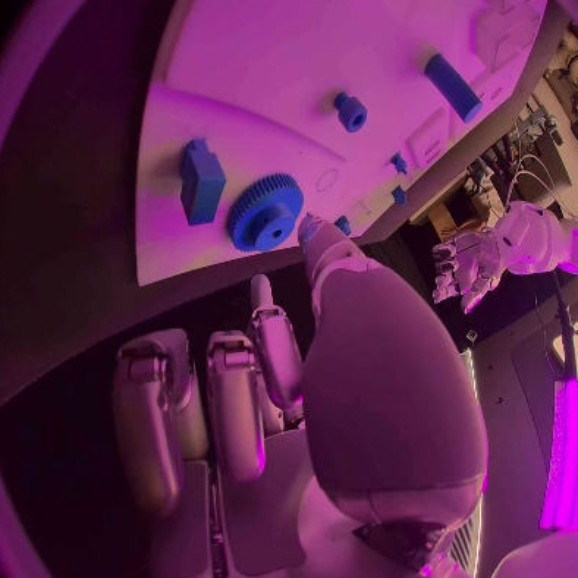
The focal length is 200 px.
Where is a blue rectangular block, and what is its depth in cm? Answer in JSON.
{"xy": [200, 179], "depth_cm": 6.1}
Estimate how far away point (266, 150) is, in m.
0.098
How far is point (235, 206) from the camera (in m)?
0.120
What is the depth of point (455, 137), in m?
0.205
